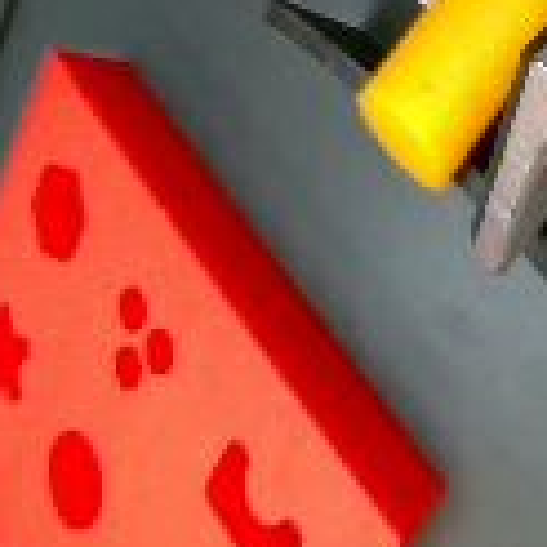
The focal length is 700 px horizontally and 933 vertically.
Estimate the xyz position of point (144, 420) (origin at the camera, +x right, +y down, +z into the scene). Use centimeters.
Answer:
(-5.6, 4.8, 31.2)

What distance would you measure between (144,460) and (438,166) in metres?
0.174

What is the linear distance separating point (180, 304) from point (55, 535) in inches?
4.78

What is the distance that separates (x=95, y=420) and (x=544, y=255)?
8.39 inches

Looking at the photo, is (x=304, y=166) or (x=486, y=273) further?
(x=304, y=166)

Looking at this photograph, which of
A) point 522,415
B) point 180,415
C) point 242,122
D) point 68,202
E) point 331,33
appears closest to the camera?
point 331,33

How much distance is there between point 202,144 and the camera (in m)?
0.346

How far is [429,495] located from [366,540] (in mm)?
35

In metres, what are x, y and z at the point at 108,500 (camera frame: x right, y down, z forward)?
(-0.075, 0.077, 0.327)

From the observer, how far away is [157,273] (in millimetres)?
301

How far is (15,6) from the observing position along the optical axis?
416 mm

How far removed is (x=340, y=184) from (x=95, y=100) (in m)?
0.117

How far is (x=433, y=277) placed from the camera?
28.6 cm

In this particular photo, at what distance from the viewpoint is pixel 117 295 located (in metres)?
0.315

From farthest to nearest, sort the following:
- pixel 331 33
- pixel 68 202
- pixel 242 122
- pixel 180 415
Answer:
pixel 68 202 → pixel 242 122 → pixel 180 415 → pixel 331 33

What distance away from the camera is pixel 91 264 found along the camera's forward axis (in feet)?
1.060

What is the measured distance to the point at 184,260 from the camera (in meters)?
0.292

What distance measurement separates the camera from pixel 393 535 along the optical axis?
0.251 m

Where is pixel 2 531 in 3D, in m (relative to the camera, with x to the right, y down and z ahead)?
(-0.140, 0.100, 0.373)

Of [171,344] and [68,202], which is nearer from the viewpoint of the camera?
[171,344]

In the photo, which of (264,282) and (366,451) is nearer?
(366,451)

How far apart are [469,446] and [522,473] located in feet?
0.071

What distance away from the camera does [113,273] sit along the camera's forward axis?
0.315 metres
